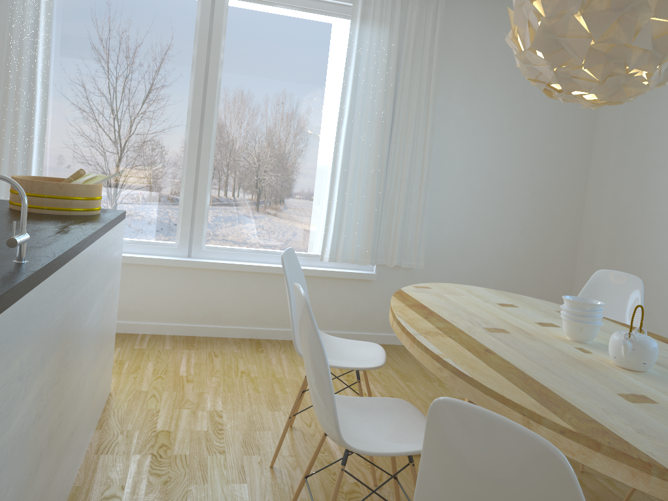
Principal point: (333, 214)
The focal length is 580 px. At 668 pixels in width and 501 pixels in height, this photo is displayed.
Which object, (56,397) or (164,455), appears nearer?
(56,397)

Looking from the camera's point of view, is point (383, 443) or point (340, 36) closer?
point (383, 443)

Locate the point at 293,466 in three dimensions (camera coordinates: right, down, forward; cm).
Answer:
(-17, 107, 246)

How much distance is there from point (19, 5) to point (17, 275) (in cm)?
297

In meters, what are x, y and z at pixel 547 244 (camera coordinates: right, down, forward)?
(1.72, 0.25, 4.64)

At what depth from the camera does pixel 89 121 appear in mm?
3899

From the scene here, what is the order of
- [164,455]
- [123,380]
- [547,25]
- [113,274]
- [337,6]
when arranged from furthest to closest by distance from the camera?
[337,6], [123,380], [113,274], [164,455], [547,25]

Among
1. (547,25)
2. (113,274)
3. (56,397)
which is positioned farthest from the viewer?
(113,274)

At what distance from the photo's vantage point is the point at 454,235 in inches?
175

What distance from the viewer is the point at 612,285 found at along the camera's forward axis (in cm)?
312

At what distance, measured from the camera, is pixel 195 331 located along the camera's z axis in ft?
13.4

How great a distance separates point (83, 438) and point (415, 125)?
2.95m

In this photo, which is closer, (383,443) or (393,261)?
(383,443)

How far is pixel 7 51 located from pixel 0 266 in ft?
9.16

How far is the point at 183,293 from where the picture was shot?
405 centimetres

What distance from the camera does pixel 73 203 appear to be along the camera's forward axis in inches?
98.6

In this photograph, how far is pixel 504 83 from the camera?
14.5ft

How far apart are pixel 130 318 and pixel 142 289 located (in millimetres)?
212

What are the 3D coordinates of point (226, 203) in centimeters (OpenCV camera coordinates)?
(-77, -7, 415)

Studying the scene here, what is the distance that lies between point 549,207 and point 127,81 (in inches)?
130

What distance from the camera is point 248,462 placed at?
2.45 metres

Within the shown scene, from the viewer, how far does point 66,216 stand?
2447 mm

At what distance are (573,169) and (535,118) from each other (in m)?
0.53
